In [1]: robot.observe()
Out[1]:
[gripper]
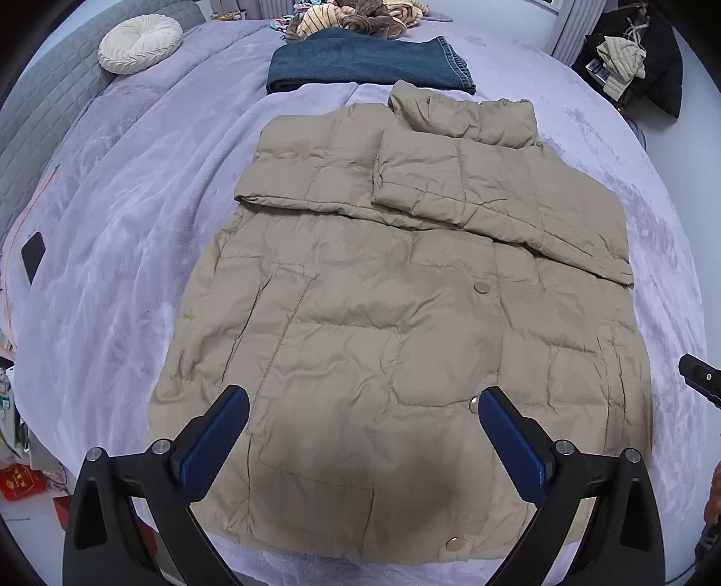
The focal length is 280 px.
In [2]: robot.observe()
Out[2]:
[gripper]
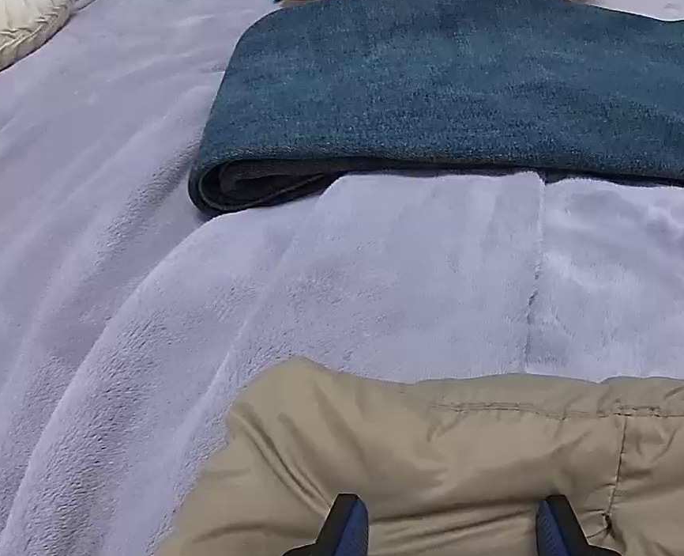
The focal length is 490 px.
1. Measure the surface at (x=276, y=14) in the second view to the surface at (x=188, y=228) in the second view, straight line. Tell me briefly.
Around 200 millimeters.
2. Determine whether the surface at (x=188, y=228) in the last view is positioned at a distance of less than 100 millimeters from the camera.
no
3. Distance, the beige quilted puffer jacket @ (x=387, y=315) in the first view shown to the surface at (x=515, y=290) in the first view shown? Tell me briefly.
Roughly 133 millimeters in a straight line.
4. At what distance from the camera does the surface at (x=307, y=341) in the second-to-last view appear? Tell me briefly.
Approximately 227 millimeters.
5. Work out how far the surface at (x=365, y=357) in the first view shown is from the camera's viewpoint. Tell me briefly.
About 219 millimeters.
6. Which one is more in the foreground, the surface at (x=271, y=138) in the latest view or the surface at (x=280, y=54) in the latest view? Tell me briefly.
Closer: the surface at (x=271, y=138) in the latest view
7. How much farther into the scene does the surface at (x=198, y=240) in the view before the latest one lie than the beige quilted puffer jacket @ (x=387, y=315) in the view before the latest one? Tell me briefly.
Looks like 51 millimeters.
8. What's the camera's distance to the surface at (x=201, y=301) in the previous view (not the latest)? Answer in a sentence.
That's 231 millimeters.
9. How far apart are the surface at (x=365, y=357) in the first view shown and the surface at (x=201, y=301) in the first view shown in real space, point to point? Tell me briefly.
Just about 161 millimeters.
